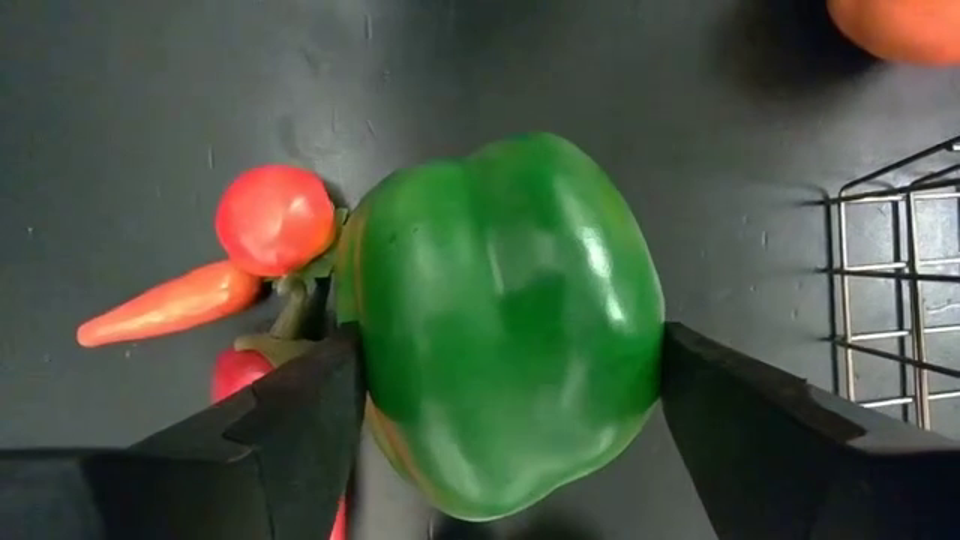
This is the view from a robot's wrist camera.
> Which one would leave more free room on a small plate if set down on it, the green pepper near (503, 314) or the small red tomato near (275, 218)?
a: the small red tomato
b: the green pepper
a: the small red tomato
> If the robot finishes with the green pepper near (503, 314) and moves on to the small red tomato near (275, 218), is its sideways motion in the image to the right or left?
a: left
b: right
a: left
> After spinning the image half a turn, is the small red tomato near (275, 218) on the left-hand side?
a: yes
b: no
b: no
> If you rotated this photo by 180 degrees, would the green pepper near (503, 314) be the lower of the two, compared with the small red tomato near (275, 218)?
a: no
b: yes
a: no
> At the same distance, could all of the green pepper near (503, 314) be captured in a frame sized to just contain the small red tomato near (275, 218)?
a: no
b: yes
a: no
